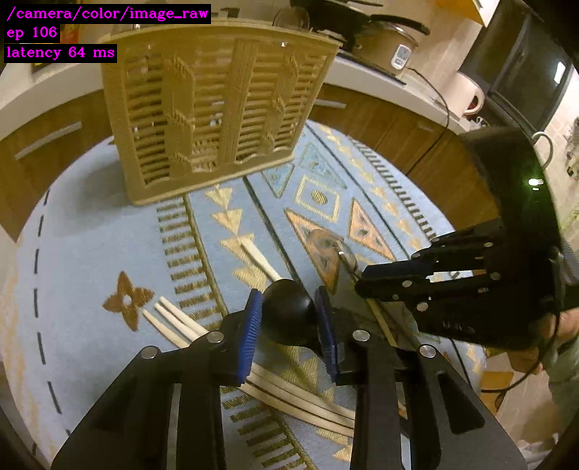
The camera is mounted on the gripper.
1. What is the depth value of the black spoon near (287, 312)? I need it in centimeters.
11.1
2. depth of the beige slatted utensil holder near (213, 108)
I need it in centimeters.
13.0
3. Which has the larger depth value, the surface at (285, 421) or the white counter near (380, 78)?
white counter near (380, 78)
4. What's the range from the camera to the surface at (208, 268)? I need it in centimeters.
15.5
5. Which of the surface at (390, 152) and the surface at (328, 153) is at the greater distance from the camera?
surface at (390, 152)
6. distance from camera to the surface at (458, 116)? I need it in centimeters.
71.8
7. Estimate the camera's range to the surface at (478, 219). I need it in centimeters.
70.9
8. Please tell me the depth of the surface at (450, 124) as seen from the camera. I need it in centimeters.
61.7
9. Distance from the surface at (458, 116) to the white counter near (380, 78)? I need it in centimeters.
77.8
